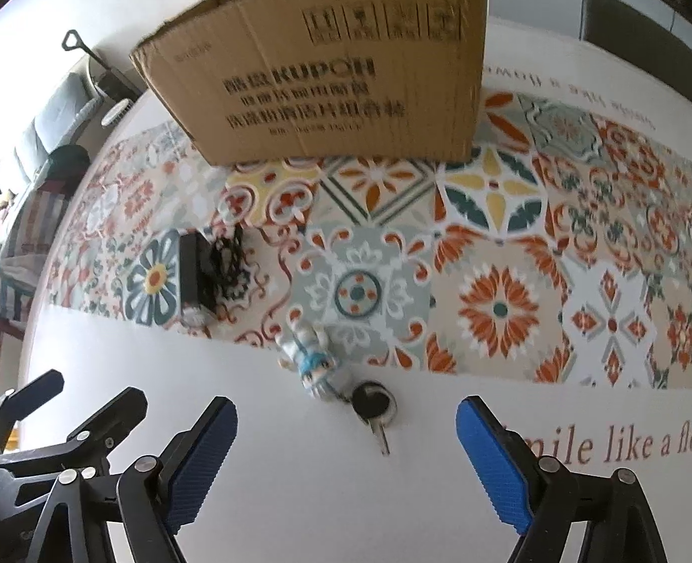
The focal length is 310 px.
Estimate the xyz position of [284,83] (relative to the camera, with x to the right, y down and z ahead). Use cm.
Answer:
(-4.0, -13.2, 17.1)

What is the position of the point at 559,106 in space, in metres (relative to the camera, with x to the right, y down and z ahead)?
(0.227, -0.199, 0.235)

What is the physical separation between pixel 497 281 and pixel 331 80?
165mm

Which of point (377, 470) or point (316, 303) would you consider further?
point (316, 303)

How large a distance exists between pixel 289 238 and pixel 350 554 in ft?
0.72

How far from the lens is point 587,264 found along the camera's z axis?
0.562ft

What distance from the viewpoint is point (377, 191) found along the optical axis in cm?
22.3

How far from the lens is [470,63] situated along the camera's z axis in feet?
0.44

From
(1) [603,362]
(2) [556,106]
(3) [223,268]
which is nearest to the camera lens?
(1) [603,362]

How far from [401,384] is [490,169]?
17.6 centimetres

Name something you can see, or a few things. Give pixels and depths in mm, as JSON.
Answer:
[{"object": "black key", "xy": [373, 405], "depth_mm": 162}, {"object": "patterned tile runner", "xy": [491, 272], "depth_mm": 184}]

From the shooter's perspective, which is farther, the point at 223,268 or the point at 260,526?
the point at 223,268

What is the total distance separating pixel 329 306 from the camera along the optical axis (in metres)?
0.20

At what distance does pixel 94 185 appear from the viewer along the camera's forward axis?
354 millimetres

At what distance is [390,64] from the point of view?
0.483 feet

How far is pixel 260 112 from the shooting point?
0.20 m

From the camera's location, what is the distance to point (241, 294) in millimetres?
213

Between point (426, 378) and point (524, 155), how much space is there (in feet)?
0.66
